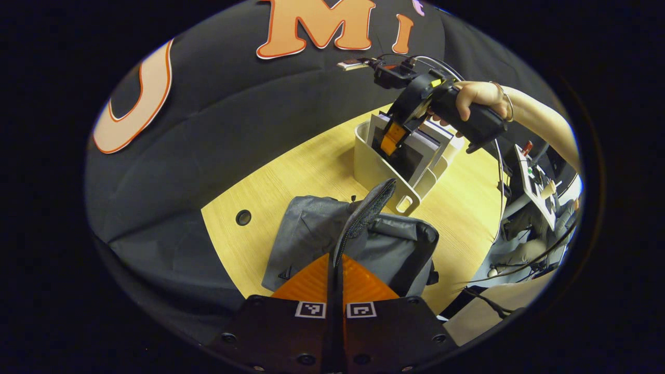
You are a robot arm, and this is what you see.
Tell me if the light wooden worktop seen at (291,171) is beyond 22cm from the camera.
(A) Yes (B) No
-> (A)
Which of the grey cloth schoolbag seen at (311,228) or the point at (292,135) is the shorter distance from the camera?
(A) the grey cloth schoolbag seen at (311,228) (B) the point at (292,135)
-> (A)
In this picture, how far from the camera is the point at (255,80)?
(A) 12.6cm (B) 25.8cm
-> (B)
